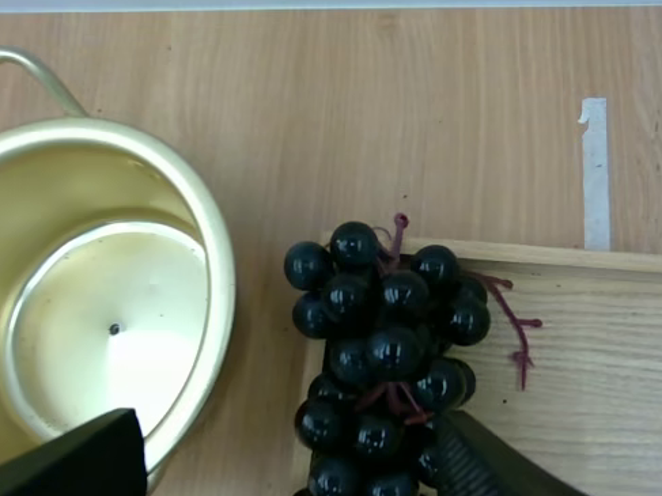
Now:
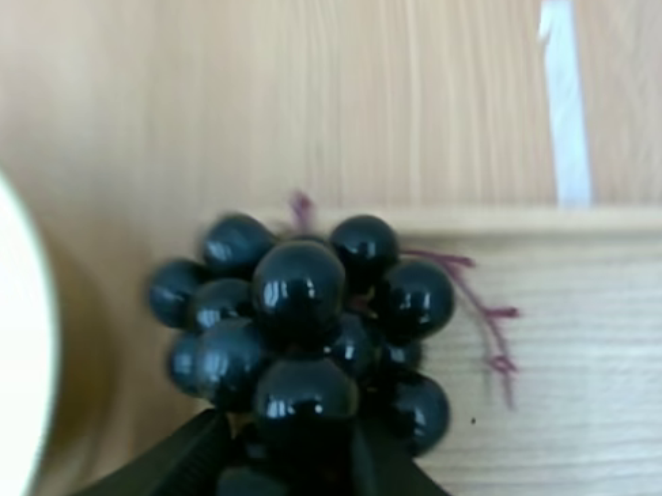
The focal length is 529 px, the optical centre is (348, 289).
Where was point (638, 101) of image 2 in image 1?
[653, 177]
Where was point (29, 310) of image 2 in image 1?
[224, 275]
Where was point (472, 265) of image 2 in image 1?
[511, 287]
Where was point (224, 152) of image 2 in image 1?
[336, 191]
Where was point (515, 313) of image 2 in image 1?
[542, 324]
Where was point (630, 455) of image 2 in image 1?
[623, 440]
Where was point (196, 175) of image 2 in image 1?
[314, 206]
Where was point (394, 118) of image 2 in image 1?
[464, 176]
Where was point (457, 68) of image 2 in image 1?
[514, 143]
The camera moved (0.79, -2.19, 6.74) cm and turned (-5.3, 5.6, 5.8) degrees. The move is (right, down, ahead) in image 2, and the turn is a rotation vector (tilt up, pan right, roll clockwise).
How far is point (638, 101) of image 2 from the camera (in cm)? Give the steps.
Same point in image 1: (653, 177)
Lens distortion: small
With the camera's turn undone = (653, 177) rotated by (5.3, -5.6, -5.8) degrees = (580, 104)
Disparity in x = 580 - 638 = -58 px
Pixels from centre = 580 - 348 = 232 px
Depth = (focal length * move right - pixels from centre * move ahead) / disparity = (529 * 0.79 - 232 * 6.74) / (-58) = (417.91 - 1563.68) / (-58) = -1145.77 / (-58) = 19.8 cm
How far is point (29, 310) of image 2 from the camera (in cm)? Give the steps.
Same point in image 1: (224, 275)
Lens distortion: small
With the camera's turn undone = (224, 275) rotated by (5.3, -5.6, -5.8) degrees = (164, 240)
Disparity in x = 164 - 29 = 135 px
Pixels from centre = 164 - 348 = -184 px
Depth = (focal length * move right - pixels from centre * move ahead) / disparity = (529 * 0.79 - (-184) * 6.74) / 135 = (417.91 - (-1240.16)) / 135 = 1658.07 / 135 = 12.3 cm
